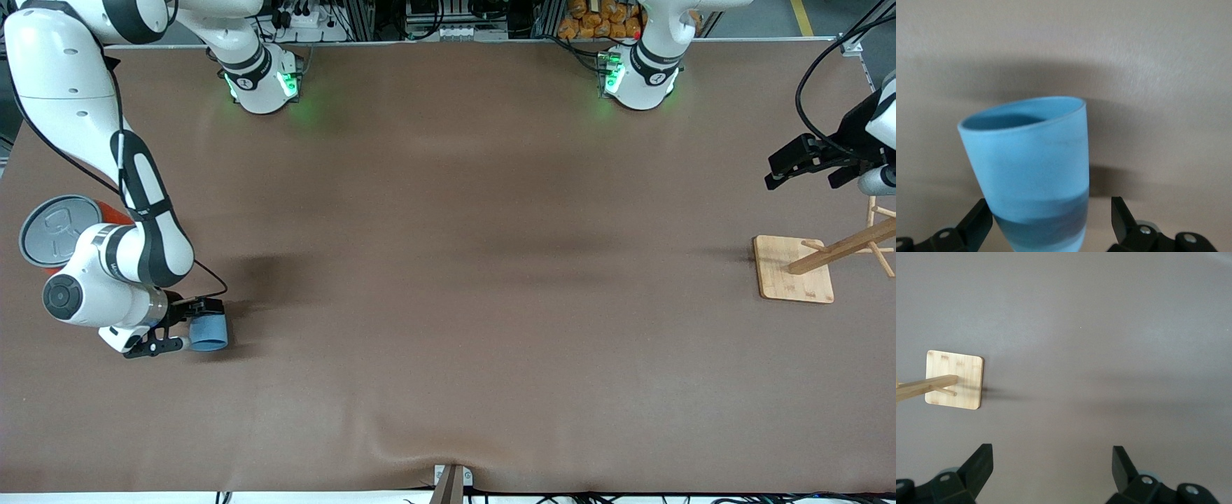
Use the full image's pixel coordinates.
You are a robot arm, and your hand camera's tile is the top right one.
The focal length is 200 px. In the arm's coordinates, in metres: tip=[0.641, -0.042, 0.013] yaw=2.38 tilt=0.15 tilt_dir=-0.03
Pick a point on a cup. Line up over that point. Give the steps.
Cup: pixel (1027, 156)
Where the gripper would land: (1051, 201)
Offset right in the picture: about -0.001 m
Offset up in the picture: about 0.059 m
Picture right, in the arm's axes = (cos(yaw), sin(yaw)) = (cos(2.38), sin(2.38)) = (-0.724, 0.690)
Picture up, in the arm's axes = (-sin(yaw), cos(yaw)) = (-0.690, -0.724)
Move = offset right * picture right + offset up * picture up = -0.001 * (-0.724, 0.690) + 0.059 * (-0.690, -0.724) = (-0.040, -0.043) m
New position = tip + move = (0.641, -0.042) + (-0.040, -0.043) = (0.601, -0.085) m
Distance to move = sqrt((-0.040)^2 + (-0.043)^2) = 0.059 m
Already lined up (within 0.02 m)? 0.059 >= 0.02, so no
